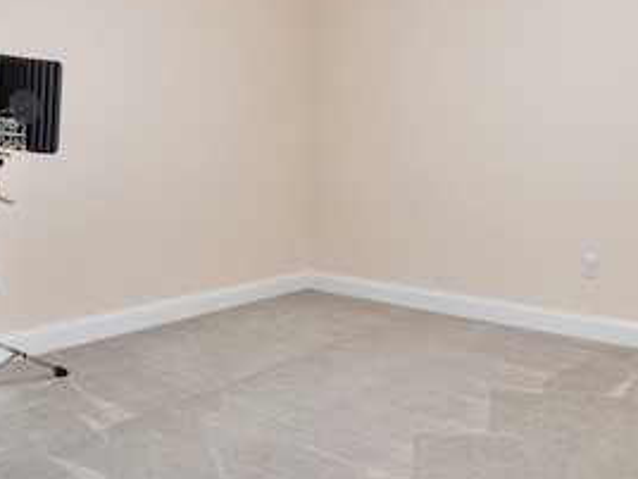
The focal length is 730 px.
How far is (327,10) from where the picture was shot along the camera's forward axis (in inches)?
207

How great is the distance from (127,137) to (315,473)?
7.74ft

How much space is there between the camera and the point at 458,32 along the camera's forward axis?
462cm

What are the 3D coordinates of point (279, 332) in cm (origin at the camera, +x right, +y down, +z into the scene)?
(-23, 52, 436)

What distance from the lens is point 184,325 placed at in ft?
14.7

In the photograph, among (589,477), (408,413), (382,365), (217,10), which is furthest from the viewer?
(217,10)

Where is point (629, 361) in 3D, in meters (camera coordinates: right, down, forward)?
(1.60, 0.60, 3.89)

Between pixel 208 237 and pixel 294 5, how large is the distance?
1824 millimetres

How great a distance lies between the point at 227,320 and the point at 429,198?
1.54 meters

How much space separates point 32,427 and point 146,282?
5.07 ft

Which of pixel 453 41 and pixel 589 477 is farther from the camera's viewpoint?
pixel 453 41

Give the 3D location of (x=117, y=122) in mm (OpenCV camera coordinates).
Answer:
(-1154, -678, 4121)

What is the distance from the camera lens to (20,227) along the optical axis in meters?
3.72

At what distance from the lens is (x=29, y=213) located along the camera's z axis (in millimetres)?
3756

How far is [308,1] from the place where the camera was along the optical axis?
17.5 feet

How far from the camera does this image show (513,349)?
13.4 ft

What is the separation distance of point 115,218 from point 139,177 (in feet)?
0.92

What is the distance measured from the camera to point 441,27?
4.69 metres

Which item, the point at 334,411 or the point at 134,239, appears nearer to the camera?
the point at 334,411

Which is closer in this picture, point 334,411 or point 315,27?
point 334,411

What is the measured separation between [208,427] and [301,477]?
546mm

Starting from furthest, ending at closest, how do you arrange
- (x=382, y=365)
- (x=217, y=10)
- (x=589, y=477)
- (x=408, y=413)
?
(x=217, y=10)
(x=382, y=365)
(x=408, y=413)
(x=589, y=477)

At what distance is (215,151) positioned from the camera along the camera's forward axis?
4.75 m
